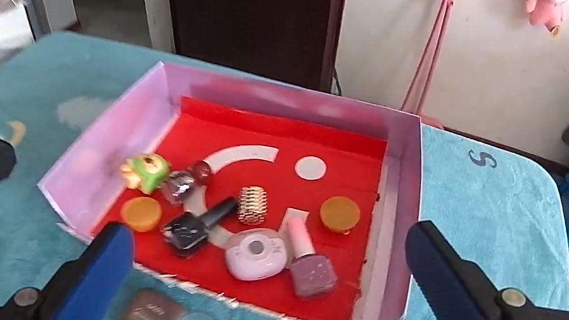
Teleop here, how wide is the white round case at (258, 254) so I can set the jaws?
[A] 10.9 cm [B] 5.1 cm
B

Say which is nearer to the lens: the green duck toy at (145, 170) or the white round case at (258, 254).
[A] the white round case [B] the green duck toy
A

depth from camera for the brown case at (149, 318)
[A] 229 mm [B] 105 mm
A

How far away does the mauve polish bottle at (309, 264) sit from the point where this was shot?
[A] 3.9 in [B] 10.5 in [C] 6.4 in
B

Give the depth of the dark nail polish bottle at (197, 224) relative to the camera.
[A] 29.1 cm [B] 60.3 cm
A

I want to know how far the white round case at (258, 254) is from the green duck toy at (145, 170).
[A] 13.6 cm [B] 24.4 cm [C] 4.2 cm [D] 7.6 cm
A

